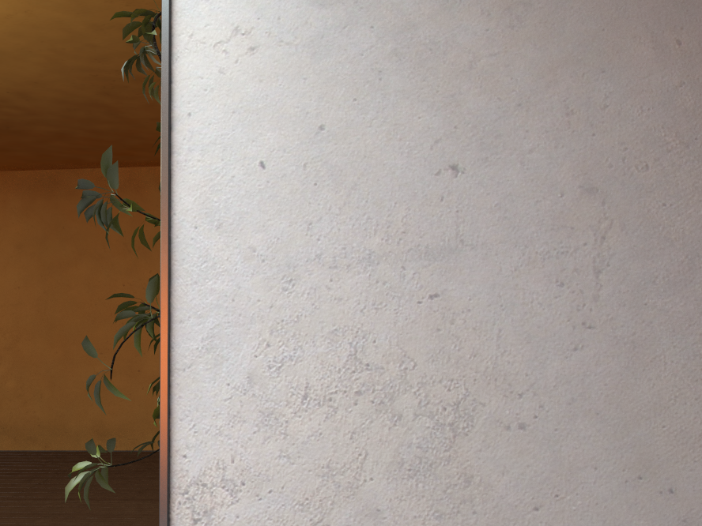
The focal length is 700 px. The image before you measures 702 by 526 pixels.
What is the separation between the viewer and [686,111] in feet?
5.02

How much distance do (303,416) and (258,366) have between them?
5.8 inches

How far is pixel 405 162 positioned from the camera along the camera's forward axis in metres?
1.56

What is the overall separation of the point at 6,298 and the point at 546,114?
7.28 metres

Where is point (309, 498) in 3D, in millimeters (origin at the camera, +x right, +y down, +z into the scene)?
(-90, 513, 1524)

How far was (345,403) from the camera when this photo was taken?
1533mm

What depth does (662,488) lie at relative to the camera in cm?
148

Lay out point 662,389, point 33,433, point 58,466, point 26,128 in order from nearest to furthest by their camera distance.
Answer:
point 662,389 → point 26,128 → point 58,466 → point 33,433

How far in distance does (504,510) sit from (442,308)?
1.47 feet

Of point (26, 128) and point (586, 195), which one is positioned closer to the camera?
point (586, 195)

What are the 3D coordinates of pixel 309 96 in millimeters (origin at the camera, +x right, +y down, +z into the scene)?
(-94, -377, 1586)

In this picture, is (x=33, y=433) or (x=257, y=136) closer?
(x=257, y=136)

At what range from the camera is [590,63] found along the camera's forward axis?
1.55m

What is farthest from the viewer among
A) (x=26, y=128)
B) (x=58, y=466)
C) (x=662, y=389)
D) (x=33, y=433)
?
(x=33, y=433)

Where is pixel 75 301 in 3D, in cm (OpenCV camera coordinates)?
(-294, 41, 745)

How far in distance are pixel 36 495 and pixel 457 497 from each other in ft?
16.3

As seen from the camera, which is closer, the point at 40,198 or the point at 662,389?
the point at 662,389

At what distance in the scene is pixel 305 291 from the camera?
1557mm

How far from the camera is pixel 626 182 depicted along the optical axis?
1.53 m

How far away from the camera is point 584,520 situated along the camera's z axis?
1485mm

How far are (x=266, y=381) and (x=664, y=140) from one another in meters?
1.02

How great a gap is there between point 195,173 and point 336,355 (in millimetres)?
522

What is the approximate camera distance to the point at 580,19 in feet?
5.11
